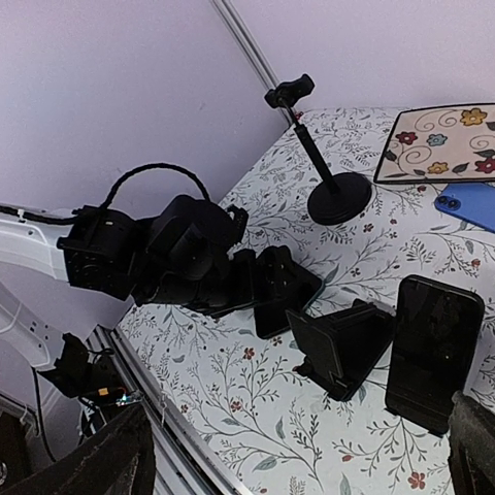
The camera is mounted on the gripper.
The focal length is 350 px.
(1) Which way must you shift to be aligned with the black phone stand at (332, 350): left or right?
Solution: Right
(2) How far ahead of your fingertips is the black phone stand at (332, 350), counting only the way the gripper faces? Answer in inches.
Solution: About 7.1 in
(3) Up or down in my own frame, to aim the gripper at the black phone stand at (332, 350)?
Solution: Down
